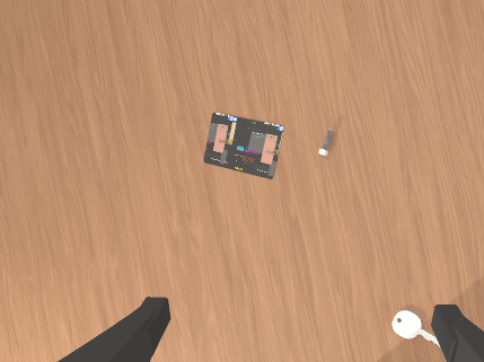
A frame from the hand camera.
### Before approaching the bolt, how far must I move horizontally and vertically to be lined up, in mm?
right by 20; up by 1

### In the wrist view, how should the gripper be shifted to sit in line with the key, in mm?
right by 96; down by 143

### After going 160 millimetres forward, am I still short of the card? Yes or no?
yes

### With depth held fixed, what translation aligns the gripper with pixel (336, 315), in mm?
right by 31; down by 152

